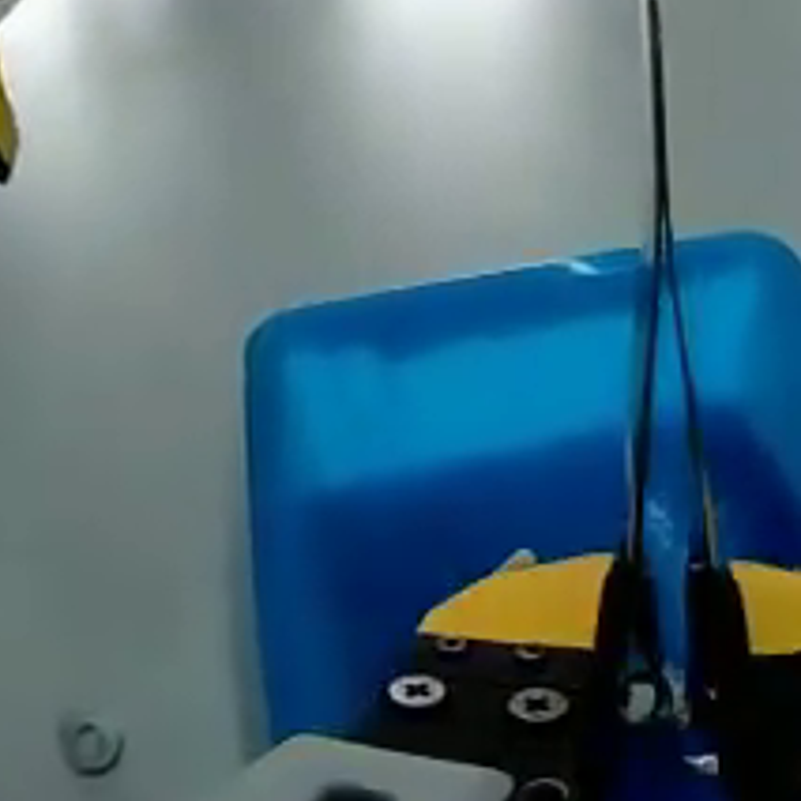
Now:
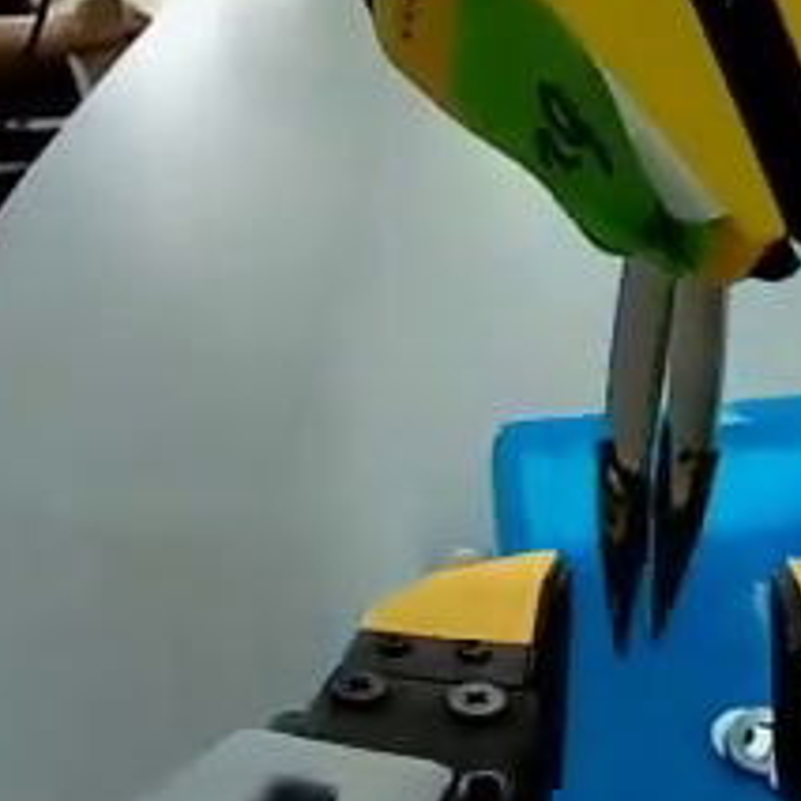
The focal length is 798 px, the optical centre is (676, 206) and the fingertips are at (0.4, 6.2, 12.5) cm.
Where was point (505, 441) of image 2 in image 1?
[271, 329]
